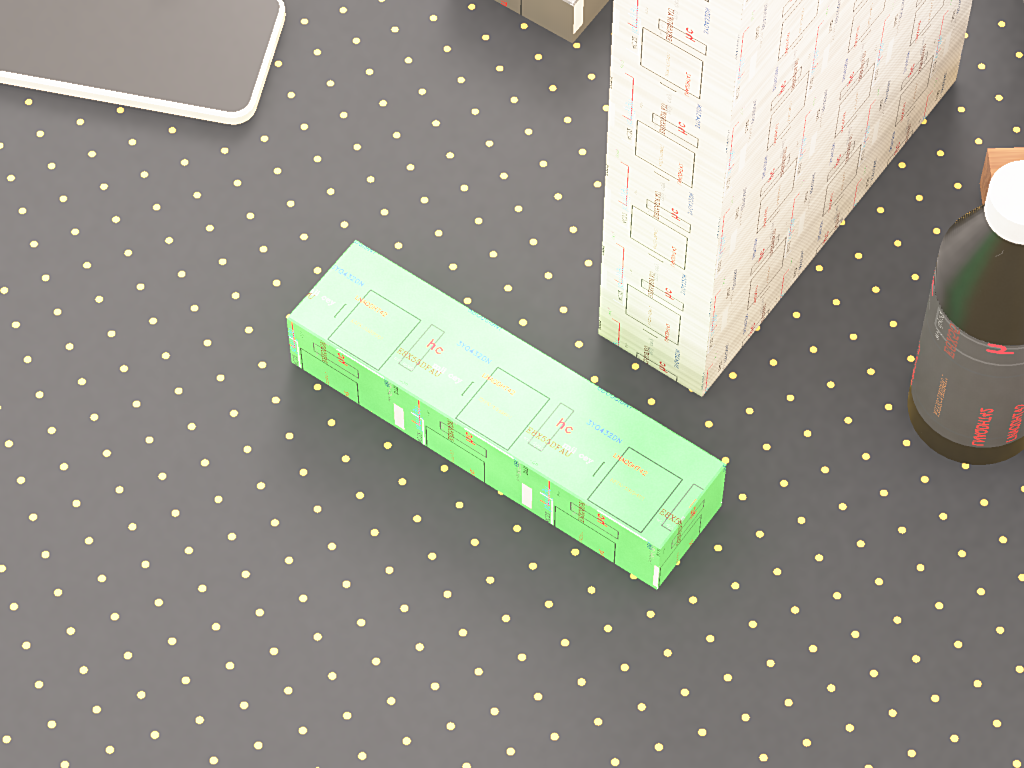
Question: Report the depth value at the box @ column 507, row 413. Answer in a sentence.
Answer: Along the camera's viewing axis, the box @ column 507, row 413 is 1.27 m out.

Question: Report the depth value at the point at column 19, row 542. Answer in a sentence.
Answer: Along the camera's viewing axis, the point at column 19, row 542 is 1.29 m out.

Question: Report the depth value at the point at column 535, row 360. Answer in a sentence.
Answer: Along the camera's viewing axis, the point at column 535, row 360 is 1.29 m out.

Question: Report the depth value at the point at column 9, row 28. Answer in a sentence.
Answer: Along the camera's viewing axis, the point at column 9, row 28 is 1.41 m out.

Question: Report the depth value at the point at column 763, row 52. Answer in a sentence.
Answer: Along the camera's viewing axis, the point at column 763, row 52 is 1.14 m out.

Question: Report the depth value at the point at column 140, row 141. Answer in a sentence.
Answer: Along the camera's viewing axis, the point at column 140, row 141 is 1.39 m out.

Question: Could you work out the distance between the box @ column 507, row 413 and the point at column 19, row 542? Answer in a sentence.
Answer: As the crow flies, the box @ column 507, row 413 to the point at column 19, row 542 is 0.21 m.

